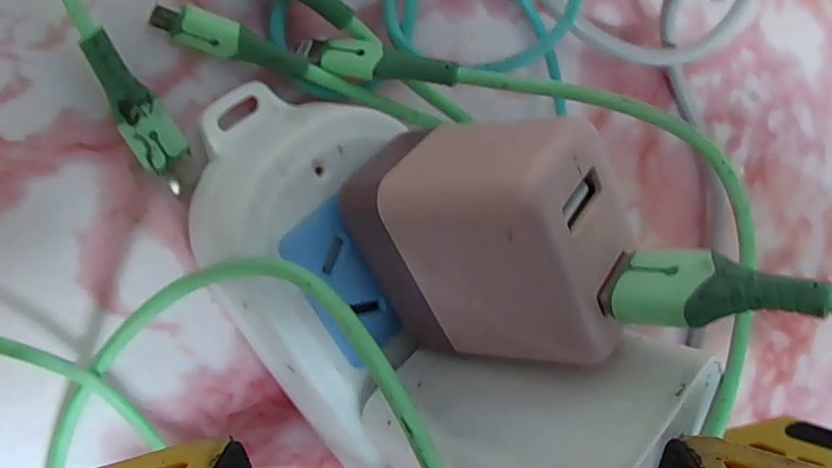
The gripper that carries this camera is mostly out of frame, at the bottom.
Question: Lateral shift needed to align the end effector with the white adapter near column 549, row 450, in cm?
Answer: right 2.2 cm

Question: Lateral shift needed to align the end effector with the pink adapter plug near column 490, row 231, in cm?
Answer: right 1.3 cm

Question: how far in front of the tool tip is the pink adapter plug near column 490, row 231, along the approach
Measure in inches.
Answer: 1.1 in

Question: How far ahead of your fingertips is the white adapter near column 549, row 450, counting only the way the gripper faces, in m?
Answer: 0.010 m

